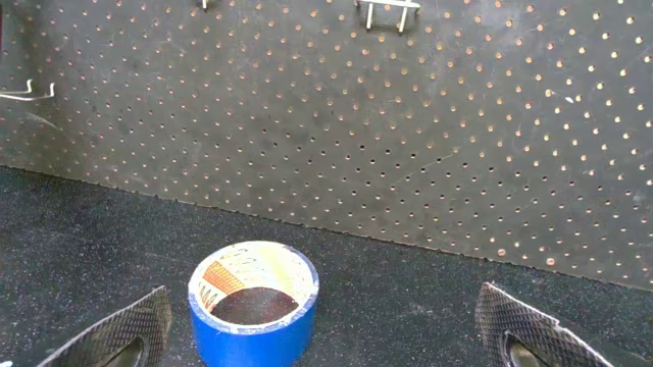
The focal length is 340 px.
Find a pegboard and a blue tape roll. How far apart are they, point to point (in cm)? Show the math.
Pegboard: at (447, 137), depth ≈ 31.9 cm
Blue tape roll: at (268, 345), depth ≈ 20.8 cm
Offset in the image plane ≈ 21.1 cm
Depth offset = 31.9 - 20.8 = 11.1 cm
Total distance = sqrt(offset in the image plane^2 + depth offset^2) = sqrt(21.1^2 + 11.1^2) = 23.8 cm
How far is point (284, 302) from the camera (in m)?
0.28
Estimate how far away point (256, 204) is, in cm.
38.5
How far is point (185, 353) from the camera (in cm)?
23.8
